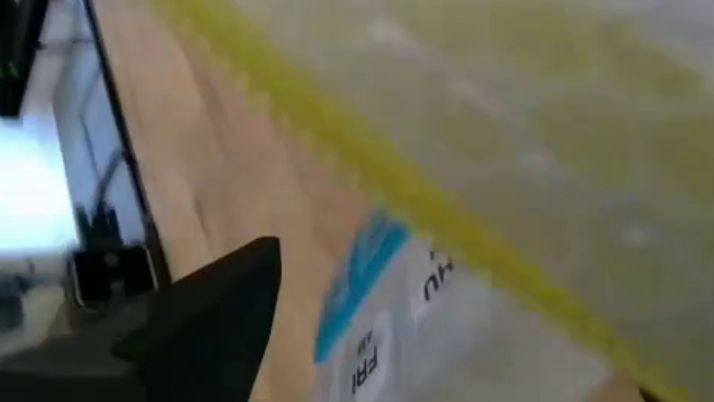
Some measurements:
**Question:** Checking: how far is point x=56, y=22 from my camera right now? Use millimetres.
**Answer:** 557 mm

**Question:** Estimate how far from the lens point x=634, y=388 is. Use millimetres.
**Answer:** 125 mm

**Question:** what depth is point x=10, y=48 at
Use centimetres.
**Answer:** 59.1 cm

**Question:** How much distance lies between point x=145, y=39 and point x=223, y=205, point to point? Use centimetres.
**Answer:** 17.7 cm

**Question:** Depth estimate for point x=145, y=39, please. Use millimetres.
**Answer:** 377 mm

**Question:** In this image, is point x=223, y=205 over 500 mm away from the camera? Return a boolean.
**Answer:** False

